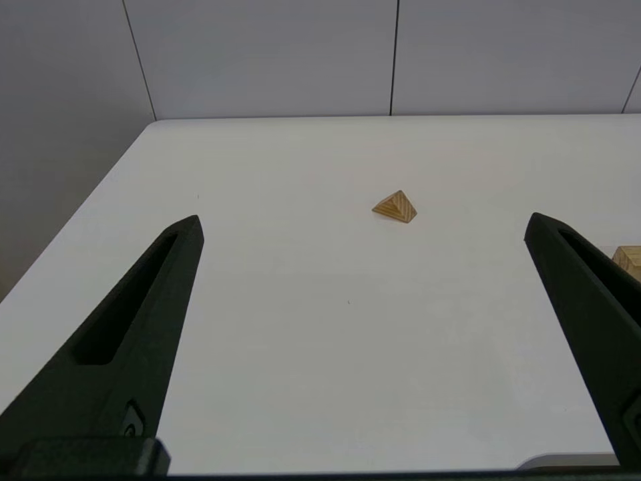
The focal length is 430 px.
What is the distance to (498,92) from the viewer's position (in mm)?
690

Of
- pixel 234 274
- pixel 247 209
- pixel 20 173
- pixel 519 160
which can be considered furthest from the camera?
pixel 20 173

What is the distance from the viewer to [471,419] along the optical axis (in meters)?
0.298

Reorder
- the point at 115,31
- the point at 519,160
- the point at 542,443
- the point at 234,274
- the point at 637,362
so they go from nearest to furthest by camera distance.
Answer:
the point at 637,362 → the point at 542,443 → the point at 234,274 → the point at 519,160 → the point at 115,31

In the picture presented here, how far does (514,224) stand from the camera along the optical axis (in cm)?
47.2

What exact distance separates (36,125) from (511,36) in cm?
79.1

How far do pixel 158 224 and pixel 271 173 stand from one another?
0.161 metres

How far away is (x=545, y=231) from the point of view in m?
0.111

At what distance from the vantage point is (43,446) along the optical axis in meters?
0.057

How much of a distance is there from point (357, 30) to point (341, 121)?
13.5 centimetres

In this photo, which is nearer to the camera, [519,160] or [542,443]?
[542,443]

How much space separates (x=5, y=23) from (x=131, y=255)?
475mm

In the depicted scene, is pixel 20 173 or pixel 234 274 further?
pixel 20 173

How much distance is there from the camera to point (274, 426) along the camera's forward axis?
0.300 m

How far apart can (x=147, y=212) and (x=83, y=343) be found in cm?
46.7

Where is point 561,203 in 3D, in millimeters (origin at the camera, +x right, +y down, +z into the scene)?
(288, -44, 502)

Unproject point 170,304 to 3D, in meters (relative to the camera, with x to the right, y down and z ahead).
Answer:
(-0.032, 0.014, 0.093)

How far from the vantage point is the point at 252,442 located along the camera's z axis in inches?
11.49

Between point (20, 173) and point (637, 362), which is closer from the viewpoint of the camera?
point (637, 362)

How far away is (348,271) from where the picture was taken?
0.421m

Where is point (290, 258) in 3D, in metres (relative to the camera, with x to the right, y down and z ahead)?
(-0.030, 0.018, 0.440)

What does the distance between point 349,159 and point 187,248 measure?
20.18 inches

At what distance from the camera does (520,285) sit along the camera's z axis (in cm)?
39.8
